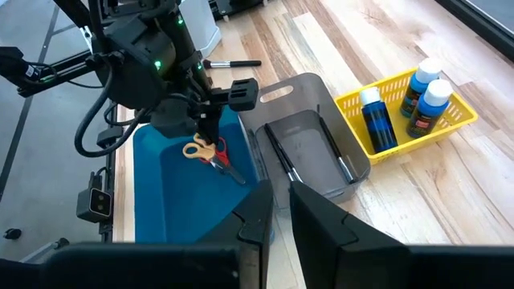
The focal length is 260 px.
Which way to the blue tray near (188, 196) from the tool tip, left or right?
Left
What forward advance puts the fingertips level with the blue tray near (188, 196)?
289 millimetres
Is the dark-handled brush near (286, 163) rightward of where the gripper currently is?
Yes
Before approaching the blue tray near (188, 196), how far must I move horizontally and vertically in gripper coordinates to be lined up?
Left by 128 millimetres; down by 180 millimetres
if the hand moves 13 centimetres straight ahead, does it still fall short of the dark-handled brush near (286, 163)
Yes
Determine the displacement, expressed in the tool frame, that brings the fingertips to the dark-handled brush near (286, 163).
Right by 36 millimetres; down by 119 millimetres; forward by 290 millimetres
